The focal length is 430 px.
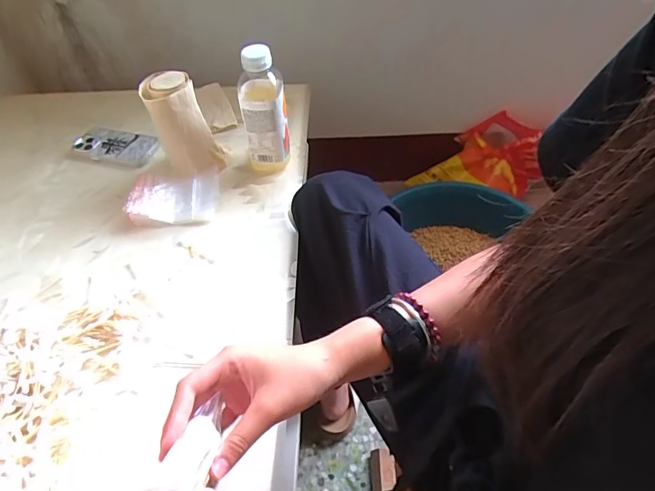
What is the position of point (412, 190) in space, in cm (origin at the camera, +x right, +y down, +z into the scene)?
(18.9, -12.2, 97.4)

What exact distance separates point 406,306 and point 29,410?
0.391 meters

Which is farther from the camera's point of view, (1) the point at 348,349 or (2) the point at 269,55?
(2) the point at 269,55

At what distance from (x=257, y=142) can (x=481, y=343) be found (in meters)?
0.453

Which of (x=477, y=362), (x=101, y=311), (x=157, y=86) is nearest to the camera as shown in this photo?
(x=477, y=362)

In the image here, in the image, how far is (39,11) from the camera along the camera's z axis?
2.697ft

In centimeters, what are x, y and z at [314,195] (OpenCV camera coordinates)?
(-1.8, -6.5, 55.0)

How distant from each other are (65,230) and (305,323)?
0.375 metres

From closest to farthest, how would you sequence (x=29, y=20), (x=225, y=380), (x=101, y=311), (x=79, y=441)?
(x=225, y=380)
(x=79, y=441)
(x=101, y=311)
(x=29, y=20)

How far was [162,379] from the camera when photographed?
1.495 ft

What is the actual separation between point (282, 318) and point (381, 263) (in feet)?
0.446

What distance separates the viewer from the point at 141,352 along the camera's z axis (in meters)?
0.471

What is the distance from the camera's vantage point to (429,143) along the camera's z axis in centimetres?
108.0

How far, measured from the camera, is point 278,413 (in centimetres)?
28.7

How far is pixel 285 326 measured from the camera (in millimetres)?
498

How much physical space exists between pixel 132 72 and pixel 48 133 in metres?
0.238

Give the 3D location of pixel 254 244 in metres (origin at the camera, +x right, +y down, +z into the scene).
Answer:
(-0.100, -0.002, 0.572)

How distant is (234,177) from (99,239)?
0.700 feet

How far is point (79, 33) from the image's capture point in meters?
0.859

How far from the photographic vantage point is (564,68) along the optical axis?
0.944 m

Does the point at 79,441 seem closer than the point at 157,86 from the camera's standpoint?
Yes

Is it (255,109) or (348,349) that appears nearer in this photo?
(348,349)

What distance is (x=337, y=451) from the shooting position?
0.784 m
